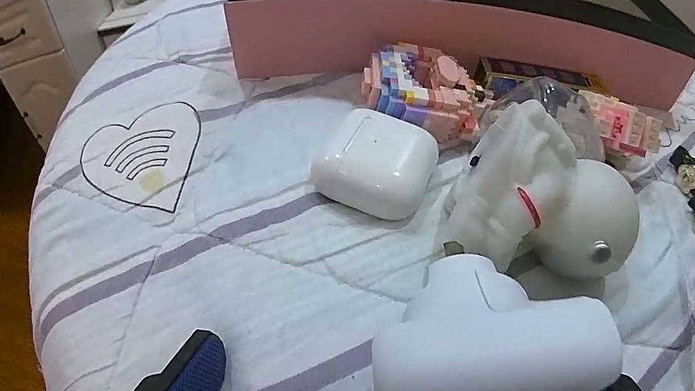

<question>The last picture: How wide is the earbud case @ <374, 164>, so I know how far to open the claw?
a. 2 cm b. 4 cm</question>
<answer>b. 4 cm</answer>
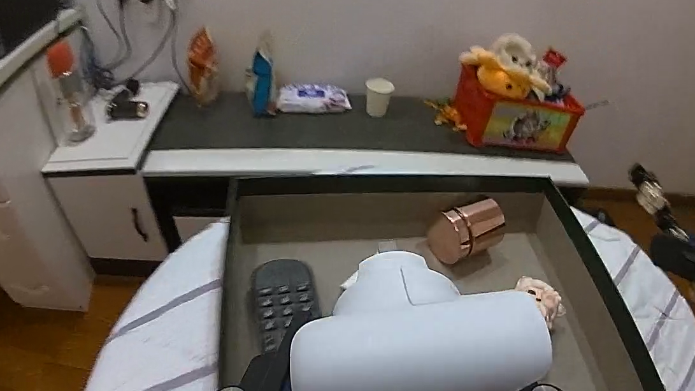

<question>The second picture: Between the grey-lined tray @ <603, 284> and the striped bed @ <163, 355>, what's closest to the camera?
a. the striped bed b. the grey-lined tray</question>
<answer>a. the striped bed</answer>
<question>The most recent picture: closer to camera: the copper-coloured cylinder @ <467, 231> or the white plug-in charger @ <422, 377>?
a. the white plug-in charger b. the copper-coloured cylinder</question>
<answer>a. the white plug-in charger</answer>
